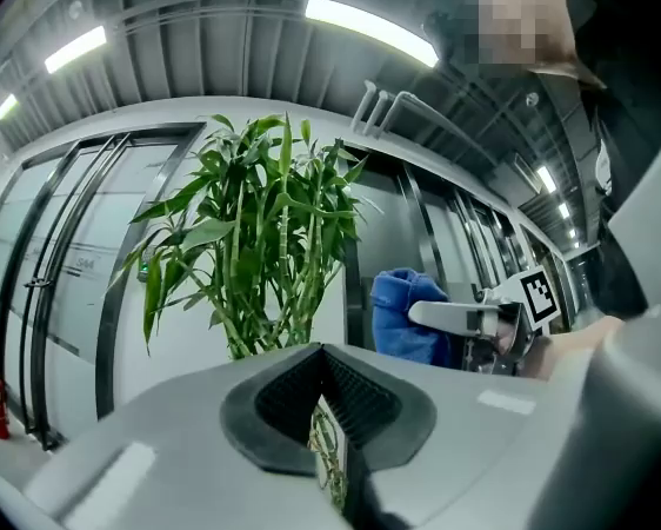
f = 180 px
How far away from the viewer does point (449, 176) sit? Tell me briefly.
The distance between the lens and point (449, 176) is 187.8 cm.
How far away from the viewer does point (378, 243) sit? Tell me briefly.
The distance between the lens and point (378, 243) is 119.0 cm.
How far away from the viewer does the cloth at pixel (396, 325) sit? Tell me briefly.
The distance between the lens and the cloth at pixel (396, 325) is 19.0 cm.
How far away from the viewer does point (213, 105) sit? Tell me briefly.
The distance between the lens and point (213, 105) is 117.3 cm.
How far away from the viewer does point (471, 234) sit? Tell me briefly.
The distance between the lens and point (471, 234) is 156.7 cm.
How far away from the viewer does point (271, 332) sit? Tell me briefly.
The distance between the lens and point (271, 332) is 33.7 cm.
